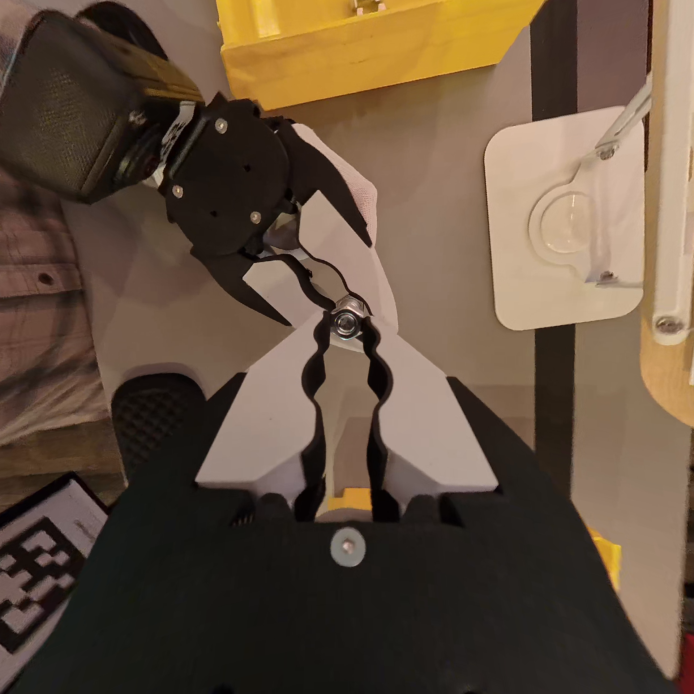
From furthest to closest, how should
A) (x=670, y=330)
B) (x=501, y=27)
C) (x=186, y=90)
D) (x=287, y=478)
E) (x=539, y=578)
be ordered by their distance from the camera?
(x=501, y=27)
(x=670, y=330)
(x=186, y=90)
(x=287, y=478)
(x=539, y=578)

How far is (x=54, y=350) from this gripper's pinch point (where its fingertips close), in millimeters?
381

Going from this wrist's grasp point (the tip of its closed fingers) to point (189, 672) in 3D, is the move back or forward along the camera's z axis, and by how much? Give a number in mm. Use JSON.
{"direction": "back", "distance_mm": 115}

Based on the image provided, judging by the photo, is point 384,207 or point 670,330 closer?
point 670,330

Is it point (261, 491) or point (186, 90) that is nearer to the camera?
point (261, 491)

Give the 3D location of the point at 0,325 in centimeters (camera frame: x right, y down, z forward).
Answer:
(-33.5, -2.0, 28.1)

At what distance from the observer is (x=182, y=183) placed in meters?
0.152

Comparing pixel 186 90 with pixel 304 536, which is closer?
pixel 304 536

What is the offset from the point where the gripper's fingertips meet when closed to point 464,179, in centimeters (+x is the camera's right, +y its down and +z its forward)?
(13.6, -17.9, 18.5)

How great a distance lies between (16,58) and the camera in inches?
2.72

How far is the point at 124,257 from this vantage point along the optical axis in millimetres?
373

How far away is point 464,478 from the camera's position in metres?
0.065

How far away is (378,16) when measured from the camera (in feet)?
0.756

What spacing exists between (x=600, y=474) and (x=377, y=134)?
50.9 centimetres

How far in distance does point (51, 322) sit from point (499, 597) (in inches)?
17.97

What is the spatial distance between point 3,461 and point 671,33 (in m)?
2.639

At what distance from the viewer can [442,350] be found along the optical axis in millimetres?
368

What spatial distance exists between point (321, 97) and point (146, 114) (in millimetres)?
317

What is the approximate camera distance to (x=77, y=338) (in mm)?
363

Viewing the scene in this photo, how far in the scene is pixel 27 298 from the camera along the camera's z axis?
0.303 metres

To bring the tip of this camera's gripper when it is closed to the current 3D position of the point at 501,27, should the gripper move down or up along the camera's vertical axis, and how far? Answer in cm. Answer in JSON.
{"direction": "up", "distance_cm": 27.4}

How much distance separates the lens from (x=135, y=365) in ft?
1.293

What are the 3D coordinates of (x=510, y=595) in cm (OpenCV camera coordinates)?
(2.5, 3.8, 4.4)

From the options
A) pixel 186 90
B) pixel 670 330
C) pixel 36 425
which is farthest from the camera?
pixel 36 425

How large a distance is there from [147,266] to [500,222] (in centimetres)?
43.7

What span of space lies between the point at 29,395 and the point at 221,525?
416 millimetres

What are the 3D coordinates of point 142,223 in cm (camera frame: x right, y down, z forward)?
(-25.6, -15.5, 36.5)
